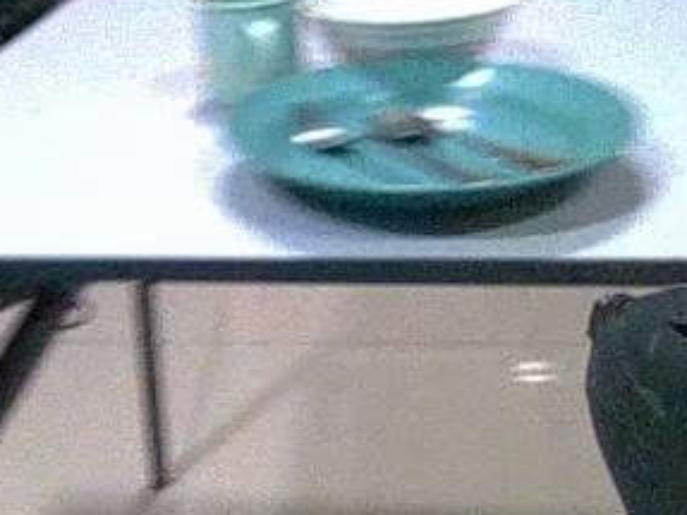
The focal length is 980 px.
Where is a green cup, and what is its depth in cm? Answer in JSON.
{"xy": [245, 20], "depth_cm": 68.3}
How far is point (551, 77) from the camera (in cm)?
62.8
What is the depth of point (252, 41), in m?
0.69
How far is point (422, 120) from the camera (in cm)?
62.3
